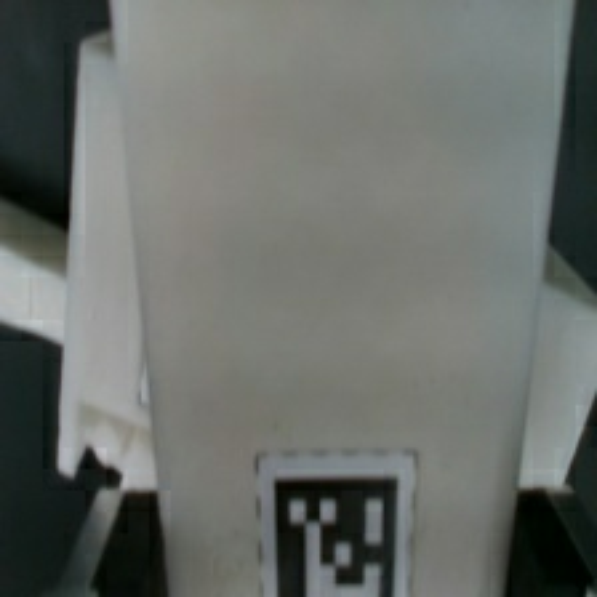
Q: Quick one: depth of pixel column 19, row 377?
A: 24.3 cm
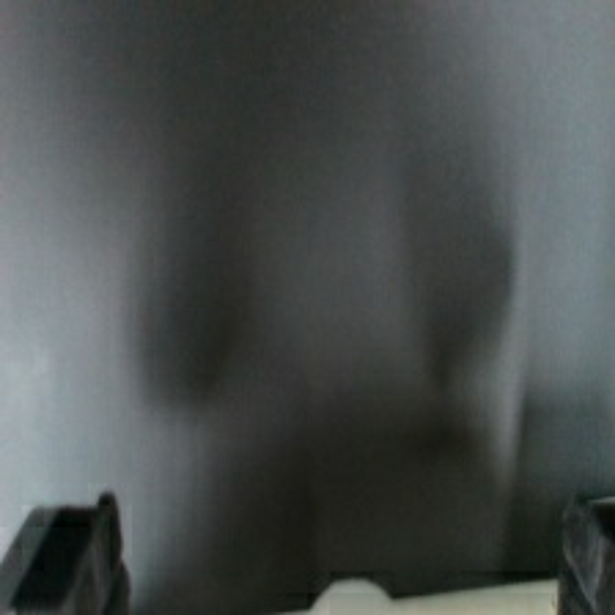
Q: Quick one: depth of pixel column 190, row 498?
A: 10.2 cm
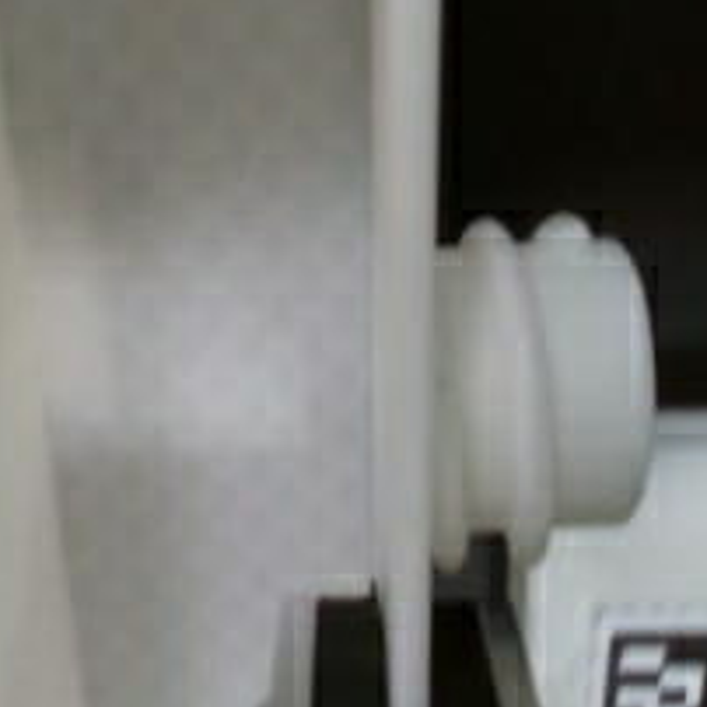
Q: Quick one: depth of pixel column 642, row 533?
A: 9.4 cm
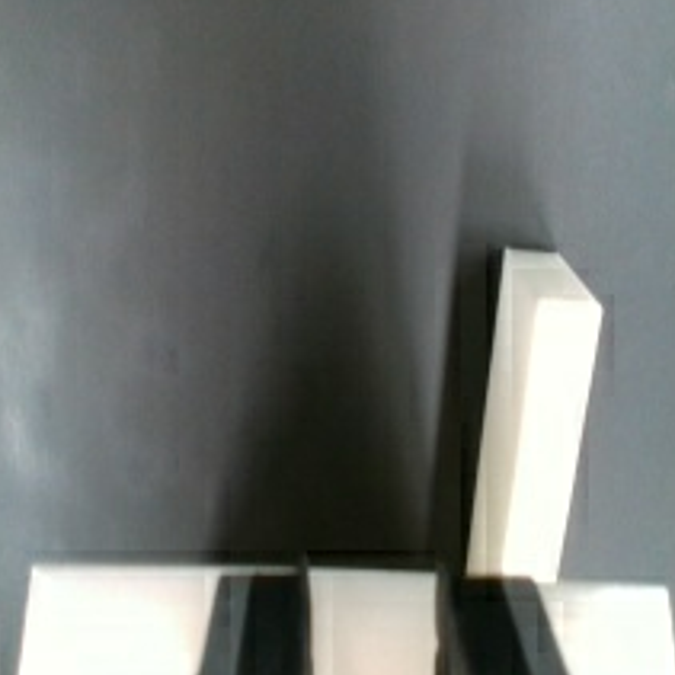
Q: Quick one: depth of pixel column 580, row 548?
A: 21.7 cm
